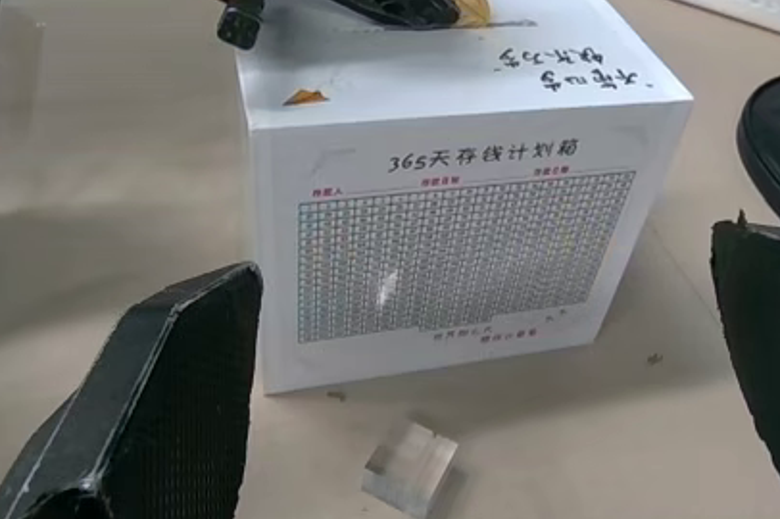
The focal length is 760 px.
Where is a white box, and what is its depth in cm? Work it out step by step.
Location: (452, 206)
Endpoints: (253, 184), (670, 154)
Apparent size = √((670 − 253)² + (184 − 154)²) = 418 px
True size ≈ 16.0 cm
Distance from the camera = focal length × true size / apparent size = 760 × 16.0 / 418 = 29.1 cm
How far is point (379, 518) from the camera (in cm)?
29.5
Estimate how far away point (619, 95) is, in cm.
28.0
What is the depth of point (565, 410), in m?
0.336
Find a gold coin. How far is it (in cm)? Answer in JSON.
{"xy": [475, 8], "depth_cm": 31.9}
